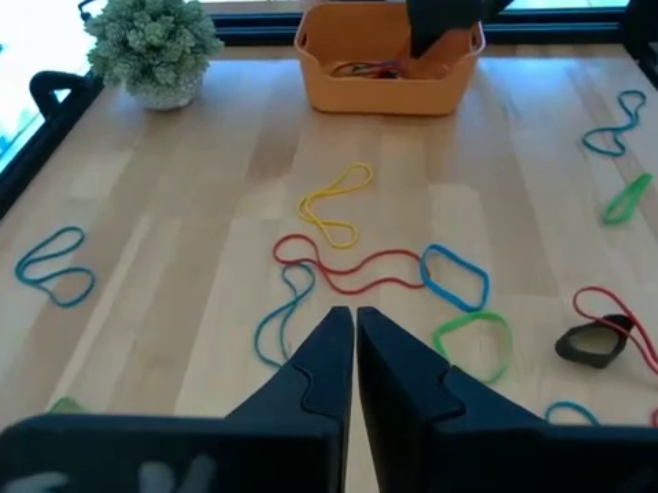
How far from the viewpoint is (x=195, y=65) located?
1.637 ft

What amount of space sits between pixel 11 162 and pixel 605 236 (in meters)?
0.596

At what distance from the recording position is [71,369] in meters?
0.321

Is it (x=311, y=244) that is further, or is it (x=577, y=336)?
(x=311, y=244)

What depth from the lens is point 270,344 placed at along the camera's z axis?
33.4cm

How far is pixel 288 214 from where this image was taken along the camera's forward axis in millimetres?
427

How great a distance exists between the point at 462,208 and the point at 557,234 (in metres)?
0.083

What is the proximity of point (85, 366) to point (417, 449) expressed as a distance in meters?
0.330

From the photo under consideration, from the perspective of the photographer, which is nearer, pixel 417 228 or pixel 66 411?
pixel 66 411

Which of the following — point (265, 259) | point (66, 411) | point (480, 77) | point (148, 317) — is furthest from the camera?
point (480, 77)

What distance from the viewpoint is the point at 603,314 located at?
13.72 inches

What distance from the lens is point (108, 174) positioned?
0.472 metres

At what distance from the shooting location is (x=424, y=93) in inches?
19.52

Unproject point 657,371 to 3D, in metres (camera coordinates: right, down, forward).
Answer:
(0.224, 0.086, 0.315)

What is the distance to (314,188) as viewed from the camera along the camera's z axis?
0.450 metres

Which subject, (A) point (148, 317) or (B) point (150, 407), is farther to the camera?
(A) point (148, 317)

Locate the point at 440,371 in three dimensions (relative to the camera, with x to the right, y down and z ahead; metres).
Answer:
(0.018, 0.020, 0.073)

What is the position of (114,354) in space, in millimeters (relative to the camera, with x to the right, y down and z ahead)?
(-165, 83, 329)

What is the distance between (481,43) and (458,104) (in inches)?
2.61

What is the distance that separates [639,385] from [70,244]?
1.557 feet

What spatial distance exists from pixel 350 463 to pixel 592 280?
0.245 m

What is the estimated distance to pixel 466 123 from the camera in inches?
20.37

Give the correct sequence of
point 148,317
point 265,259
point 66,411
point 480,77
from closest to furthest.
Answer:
point 66,411
point 148,317
point 265,259
point 480,77
